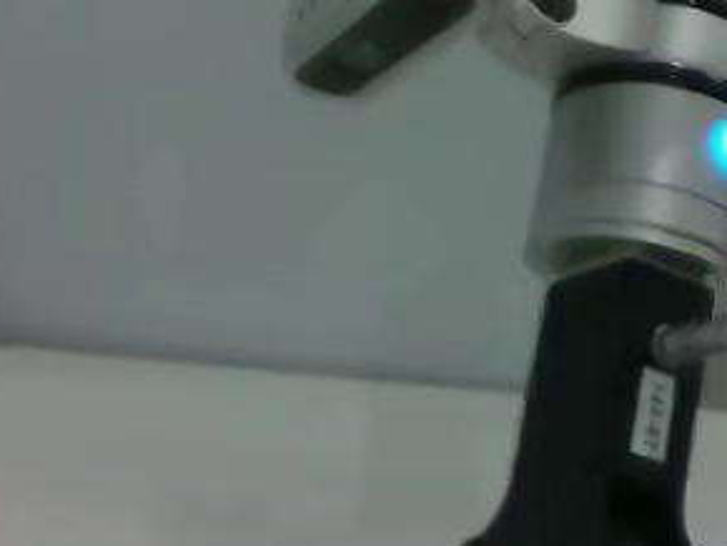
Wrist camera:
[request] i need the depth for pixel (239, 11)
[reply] 79.2 cm
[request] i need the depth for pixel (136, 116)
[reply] 82.5 cm
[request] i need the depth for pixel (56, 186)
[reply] 84.9 cm
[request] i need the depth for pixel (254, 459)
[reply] 78.2 cm
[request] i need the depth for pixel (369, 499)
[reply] 74.7 cm
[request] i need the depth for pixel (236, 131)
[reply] 81.9 cm
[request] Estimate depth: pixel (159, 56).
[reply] 80.9 cm
